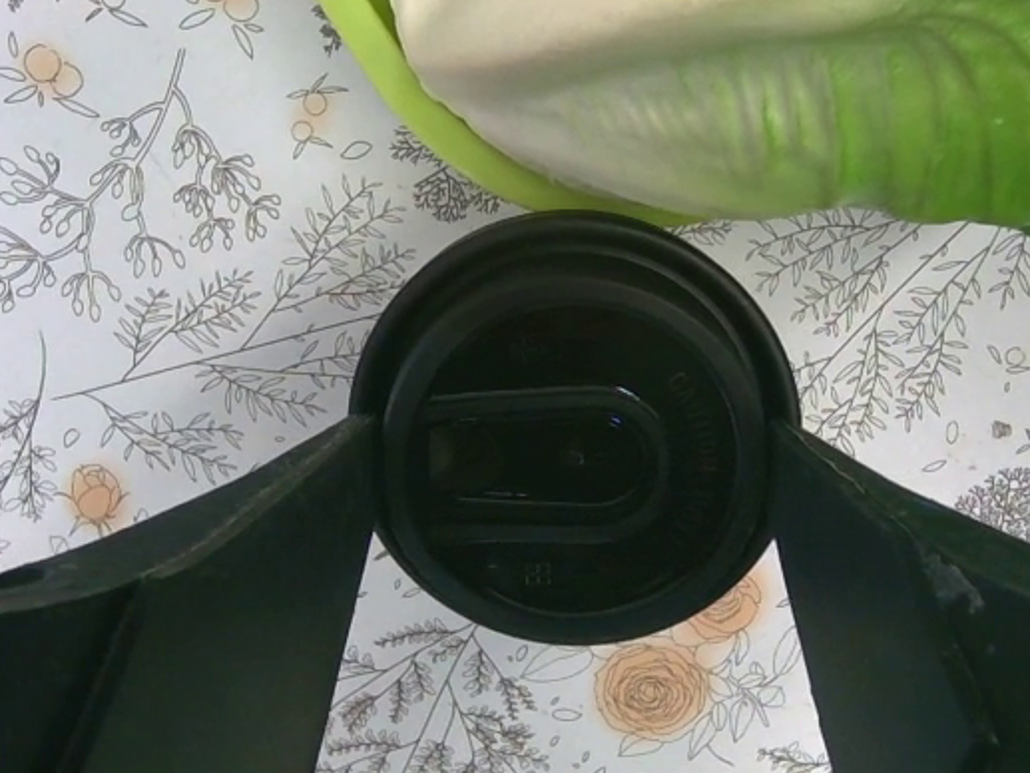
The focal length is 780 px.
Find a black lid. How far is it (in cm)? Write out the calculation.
Location: (576, 385)
Opposite edges: (522, 637), (616, 217)
Span in pixels = √((616 - 522)² + (637 - 217)²) = 430 px
Real span ≈ 8.1 cm
Depth = focal length · real span / span in pixels = 780 · 8.1 / 430 = 14.7 cm
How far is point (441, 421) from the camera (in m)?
0.14
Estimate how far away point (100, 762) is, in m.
0.07
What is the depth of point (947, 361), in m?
0.24
